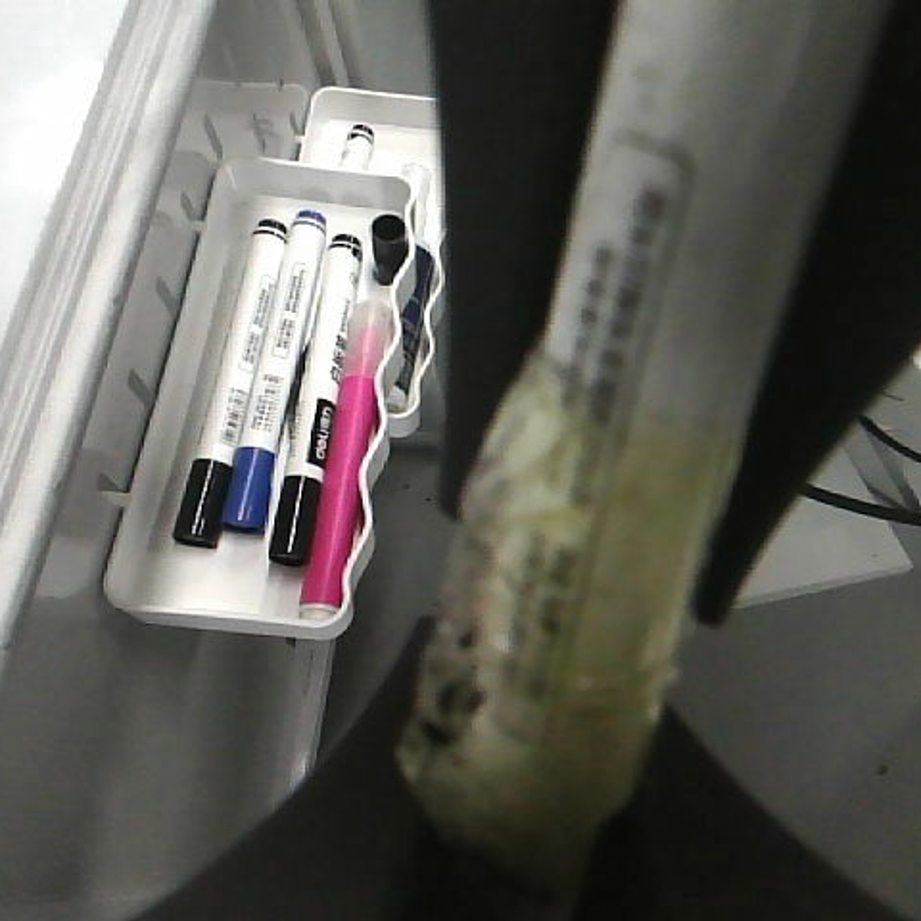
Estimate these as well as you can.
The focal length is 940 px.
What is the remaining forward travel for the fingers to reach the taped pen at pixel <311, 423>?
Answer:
about 24.8 cm
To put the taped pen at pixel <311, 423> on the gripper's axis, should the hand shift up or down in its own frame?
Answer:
down
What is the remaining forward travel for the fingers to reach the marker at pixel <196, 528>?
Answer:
about 22.1 cm
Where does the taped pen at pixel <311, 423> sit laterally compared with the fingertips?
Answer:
left: 7.5 cm
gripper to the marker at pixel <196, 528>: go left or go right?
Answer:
left
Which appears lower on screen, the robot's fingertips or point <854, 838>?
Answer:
point <854, 838>
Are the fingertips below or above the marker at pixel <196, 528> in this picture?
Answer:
below
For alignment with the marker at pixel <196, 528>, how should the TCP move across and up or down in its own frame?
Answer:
left: 11.5 cm; down: 8.9 cm
